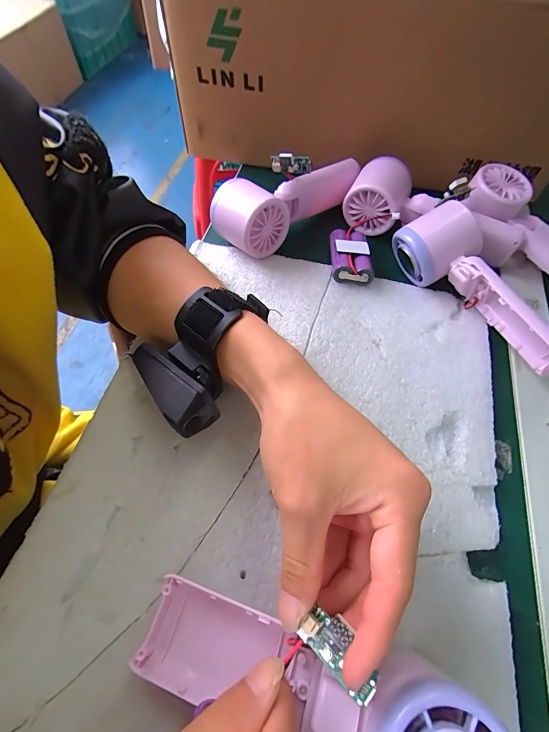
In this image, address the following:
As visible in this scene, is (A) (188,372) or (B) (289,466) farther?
(A) (188,372)

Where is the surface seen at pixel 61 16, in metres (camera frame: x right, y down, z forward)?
(-1.101, -1.812, 1.796)

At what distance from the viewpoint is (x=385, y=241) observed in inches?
14.09

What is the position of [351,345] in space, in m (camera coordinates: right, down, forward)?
(0.063, -0.017, 0.284)

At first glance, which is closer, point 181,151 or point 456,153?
point 456,153

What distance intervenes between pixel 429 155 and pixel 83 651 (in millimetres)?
529

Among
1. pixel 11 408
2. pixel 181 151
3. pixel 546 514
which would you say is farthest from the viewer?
pixel 181 151

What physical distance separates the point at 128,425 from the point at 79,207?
0.486 ft

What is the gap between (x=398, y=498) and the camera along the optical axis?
0.474 ft

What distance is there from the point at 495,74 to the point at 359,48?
0.408ft

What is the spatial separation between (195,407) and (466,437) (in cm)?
19.1

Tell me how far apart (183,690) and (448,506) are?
17.7 centimetres

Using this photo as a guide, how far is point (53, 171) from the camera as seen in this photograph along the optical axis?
0.726 ft

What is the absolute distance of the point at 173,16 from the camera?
31.6 cm

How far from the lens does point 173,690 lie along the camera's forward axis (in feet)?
0.537

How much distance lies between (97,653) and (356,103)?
0.513 metres

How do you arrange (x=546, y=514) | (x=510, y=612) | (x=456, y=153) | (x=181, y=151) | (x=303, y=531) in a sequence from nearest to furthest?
(x=303, y=531) < (x=510, y=612) < (x=546, y=514) < (x=456, y=153) < (x=181, y=151)

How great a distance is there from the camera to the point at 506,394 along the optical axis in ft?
0.893

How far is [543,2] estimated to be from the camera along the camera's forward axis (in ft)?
0.869

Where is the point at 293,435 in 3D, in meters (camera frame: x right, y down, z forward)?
(0.009, 0.033, 0.163)

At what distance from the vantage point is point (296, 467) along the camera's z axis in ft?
0.518

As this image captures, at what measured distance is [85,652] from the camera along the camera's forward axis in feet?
0.593

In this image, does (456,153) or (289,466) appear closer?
(289,466)
